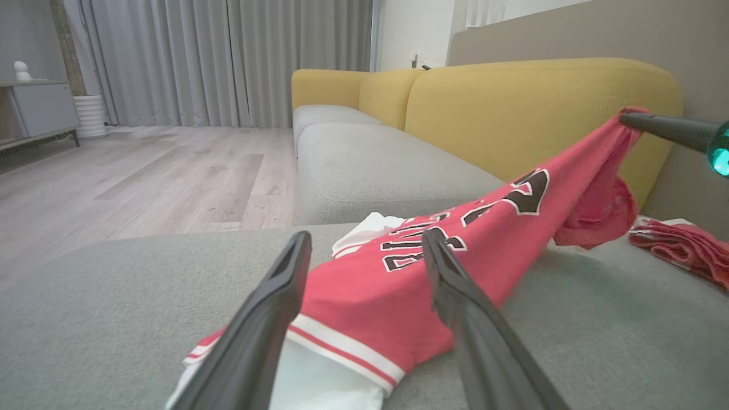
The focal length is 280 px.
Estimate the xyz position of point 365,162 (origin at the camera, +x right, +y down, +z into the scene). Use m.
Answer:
(0.001, -0.153, 0.770)

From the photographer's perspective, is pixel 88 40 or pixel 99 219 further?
pixel 88 40

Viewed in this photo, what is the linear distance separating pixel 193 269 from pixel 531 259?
13.05 inches

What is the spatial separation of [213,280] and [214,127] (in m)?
3.420

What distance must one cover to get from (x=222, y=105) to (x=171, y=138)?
851mm

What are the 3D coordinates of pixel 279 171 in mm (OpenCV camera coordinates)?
(-556, -307, 1817)

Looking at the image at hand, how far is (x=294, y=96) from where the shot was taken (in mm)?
2746

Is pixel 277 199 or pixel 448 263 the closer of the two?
pixel 448 263

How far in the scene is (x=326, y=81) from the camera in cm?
262.4

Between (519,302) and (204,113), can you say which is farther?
(204,113)

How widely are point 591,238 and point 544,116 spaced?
56.5 cm

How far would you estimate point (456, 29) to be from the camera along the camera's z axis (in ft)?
5.425

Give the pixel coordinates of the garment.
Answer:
(398, 284)

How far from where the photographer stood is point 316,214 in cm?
62.9

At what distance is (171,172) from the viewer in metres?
1.681

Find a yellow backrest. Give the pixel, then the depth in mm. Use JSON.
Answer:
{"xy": [535, 107], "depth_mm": 746}

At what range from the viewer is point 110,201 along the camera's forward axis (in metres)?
1.256

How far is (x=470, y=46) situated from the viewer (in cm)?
149.7

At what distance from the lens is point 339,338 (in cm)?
18.8
